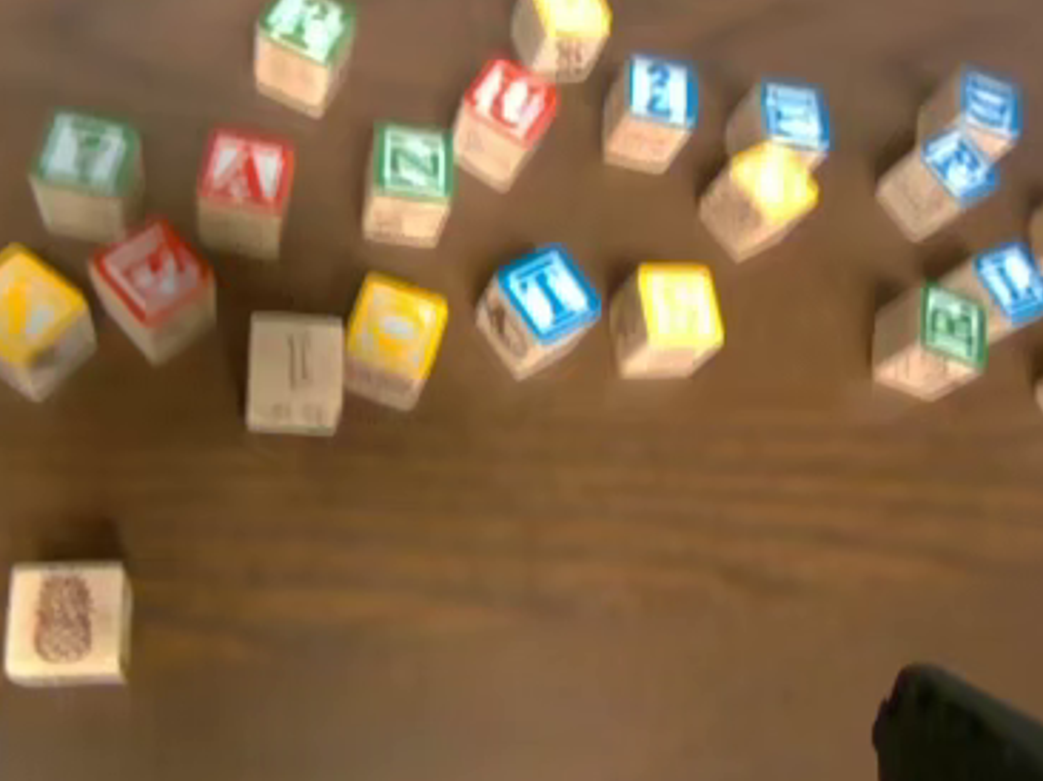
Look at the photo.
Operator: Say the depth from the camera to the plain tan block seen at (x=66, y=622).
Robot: roughly 25.7 cm
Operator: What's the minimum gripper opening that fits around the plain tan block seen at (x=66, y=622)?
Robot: roughly 3.2 cm
